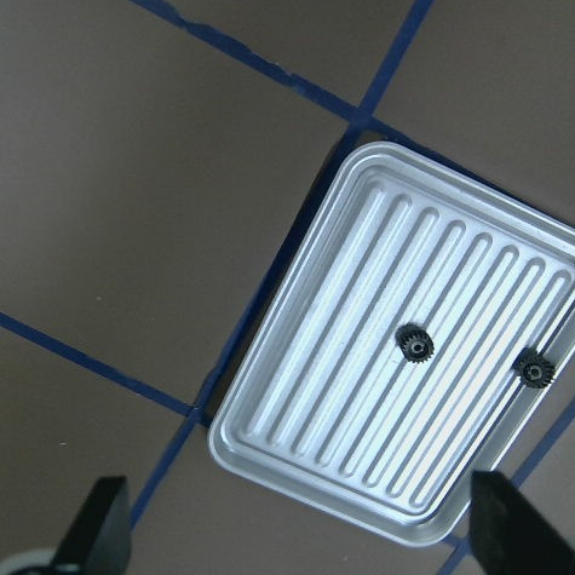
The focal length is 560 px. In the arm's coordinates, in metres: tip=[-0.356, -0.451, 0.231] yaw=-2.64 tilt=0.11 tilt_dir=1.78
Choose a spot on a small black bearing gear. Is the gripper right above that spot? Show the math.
Small black bearing gear: pixel (417, 345)
Spot straight below the gripper: (282, 294)
Error right in the picture: about 0.094 m
Error up in the picture: about -0.039 m
Picture right, in the arm's axes = (cos(yaw), sin(yaw)) = (cos(-2.64), sin(-2.64)) = (-0.877, -0.481)
Picture up, in the arm's axes = (-sin(yaw), cos(yaw)) = (0.481, -0.877)
Move = error right * picture right + error up * picture up = 0.094 * (-0.877, -0.481) + (-0.039) * (0.481, -0.877) = (-0.101, -0.011) m
Goal = tip + move = (-0.356, -0.451) + (-0.101, -0.011) = (-0.457, -0.462) m
Length of the move = sqrt((-0.101)^2 + (-0.011)^2) = 0.102 m
Lined up (within 0.02 m)? 0.102 >= 0.02, so no
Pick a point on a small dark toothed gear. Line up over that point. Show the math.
Small dark toothed gear: pixel (535, 369)
Spot straight below the gripper: (282, 294)
Error right in the picture: about 0.174 m
Error up in the picture: about -0.055 m
Picture right, in the arm's axes = (cos(yaw), sin(yaw)) = (cos(-2.64), sin(-2.64)) = (-0.877, -0.481)
Picture up, in the arm's axes = (-sin(yaw), cos(yaw)) = (0.481, -0.877)
Move = error right * picture right + error up * picture up = 0.174 * (-0.877, -0.481) + (-0.055) * (0.481, -0.877) = (-0.179, -0.035) m
Goal = tip + move = (-0.356, -0.451) + (-0.179, -0.035) = (-0.535, -0.486) m
Length of the move = sqrt((-0.179)^2 + (-0.035)^2) = 0.182 m
Already lined up (within 0.02 m)? 0.182 >= 0.02, so no
